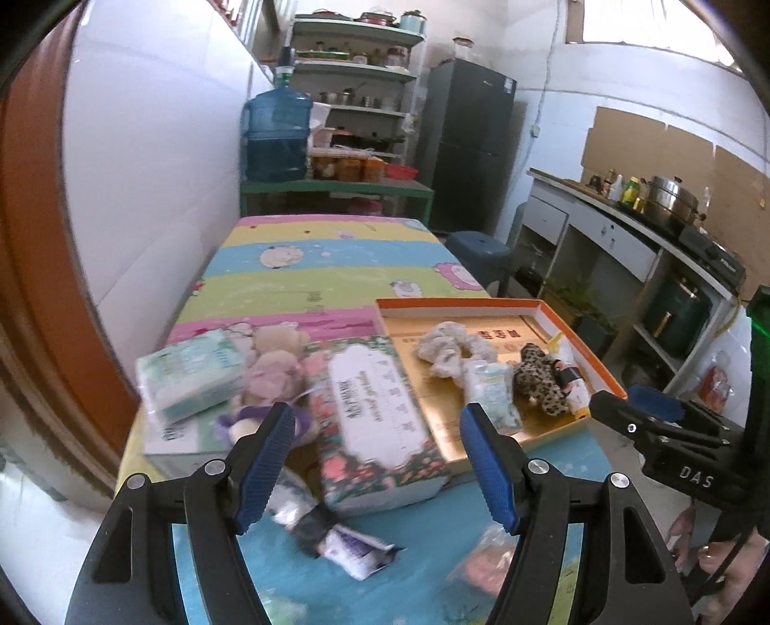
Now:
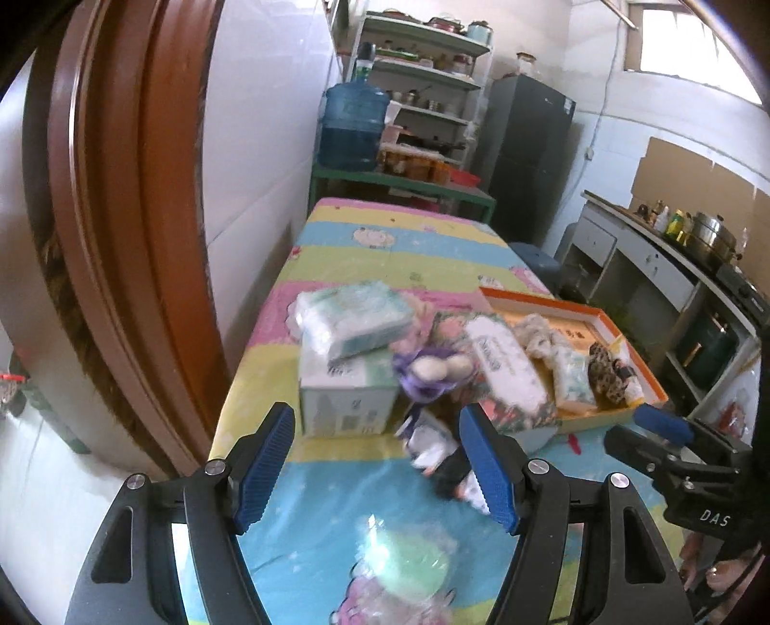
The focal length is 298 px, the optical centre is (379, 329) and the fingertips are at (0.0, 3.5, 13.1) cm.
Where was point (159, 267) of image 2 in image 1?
[49, 338]
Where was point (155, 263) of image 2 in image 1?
[45, 336]
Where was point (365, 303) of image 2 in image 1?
[190, 363]
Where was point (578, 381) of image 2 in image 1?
[493, 404]
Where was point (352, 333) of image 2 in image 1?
[172, 401]
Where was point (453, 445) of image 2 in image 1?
[309, 503]
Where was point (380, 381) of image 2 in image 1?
[209, 444]
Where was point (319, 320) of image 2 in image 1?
[145, 389]
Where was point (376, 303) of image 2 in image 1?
[200, 361]
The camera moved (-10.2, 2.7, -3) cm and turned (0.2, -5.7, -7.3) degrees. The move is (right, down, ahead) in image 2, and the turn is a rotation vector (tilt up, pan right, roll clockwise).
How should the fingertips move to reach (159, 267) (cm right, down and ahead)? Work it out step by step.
In image 1: (49, 338)
Lens distortion: too large to triangulate
Depth ≈ 20.1 cm
Right of the camera ≈ -19.0 cm
Down from the camera ≈ -5.3 cm
From the fingertips = (right, down, depth) − fingertips = (-19.0, -5.3, 20.1) − (0.0, 3.5, 13.1) = (-19.0, -8.8, 7.0) cm
Between the fingers? no
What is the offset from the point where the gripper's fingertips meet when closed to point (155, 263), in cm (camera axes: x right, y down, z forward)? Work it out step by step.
In image 1: (45, 336)
Lens distortion: too large to triangulate
Depth ≈ 19.5 cm
Right of the camera ≈ -19.0 cm
Down from the camera ≈ -5.6 cm
From the fingertips = (right, down, depth) − fingertips = (-19.0, -5.6, 19.5) − (0.0, 3.5, 13.1) = (-19.0, -9.1, 6.4) cm
Between the fingers? no
